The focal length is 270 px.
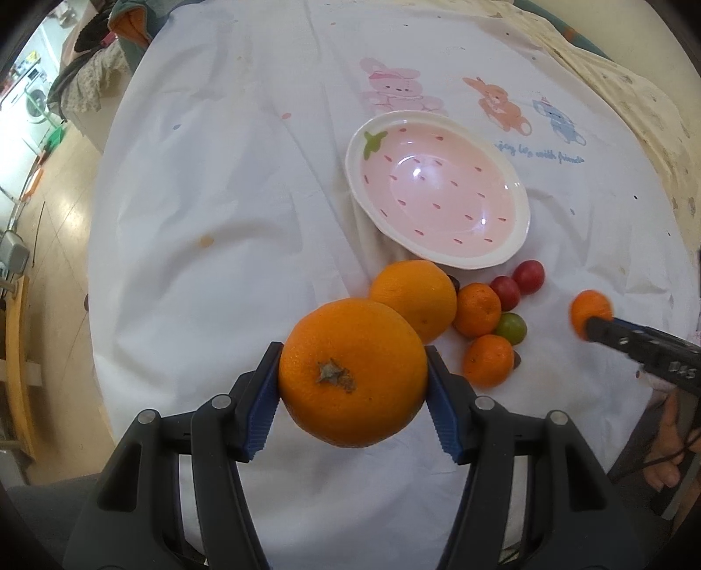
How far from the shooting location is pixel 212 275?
184 millimetres

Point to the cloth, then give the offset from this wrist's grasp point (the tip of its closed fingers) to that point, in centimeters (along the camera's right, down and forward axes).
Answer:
(197, 197), offset (-13.3, -10.7, 6.7)

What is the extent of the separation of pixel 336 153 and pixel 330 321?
205 mm

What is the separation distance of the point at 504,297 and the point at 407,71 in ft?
1.153

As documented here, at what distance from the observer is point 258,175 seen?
0.217 metres

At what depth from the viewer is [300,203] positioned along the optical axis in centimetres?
21.9

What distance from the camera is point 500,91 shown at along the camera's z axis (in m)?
0.328

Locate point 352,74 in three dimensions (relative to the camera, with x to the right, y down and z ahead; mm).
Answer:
(1, -285, 293)

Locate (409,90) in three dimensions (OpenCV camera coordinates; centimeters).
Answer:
(8.0, -26.4, 30.1)

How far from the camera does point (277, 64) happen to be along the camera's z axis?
10.94 inches

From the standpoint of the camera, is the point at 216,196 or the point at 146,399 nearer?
the point at 146,399

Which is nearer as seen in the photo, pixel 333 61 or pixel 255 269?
pixel 255 269

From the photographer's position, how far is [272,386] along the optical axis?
90 millimetres

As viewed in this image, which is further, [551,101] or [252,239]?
[551,101]

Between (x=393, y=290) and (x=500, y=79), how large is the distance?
48.9cm

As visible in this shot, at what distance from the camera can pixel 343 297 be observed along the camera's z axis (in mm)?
197

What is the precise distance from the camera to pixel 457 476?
0.492ft

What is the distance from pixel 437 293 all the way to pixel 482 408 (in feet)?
0.366
